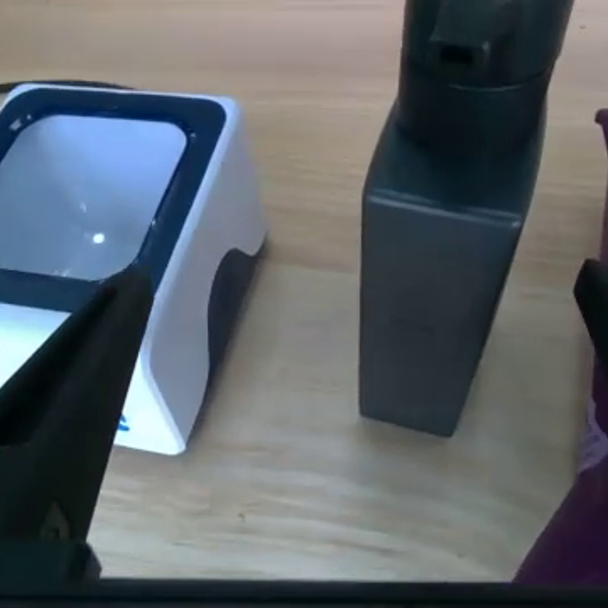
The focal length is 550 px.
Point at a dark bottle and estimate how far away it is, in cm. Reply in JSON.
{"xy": [455, 162], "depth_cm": 11.6}
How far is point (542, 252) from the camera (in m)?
0.24
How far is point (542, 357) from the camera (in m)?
0.21
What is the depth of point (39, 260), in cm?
20.0
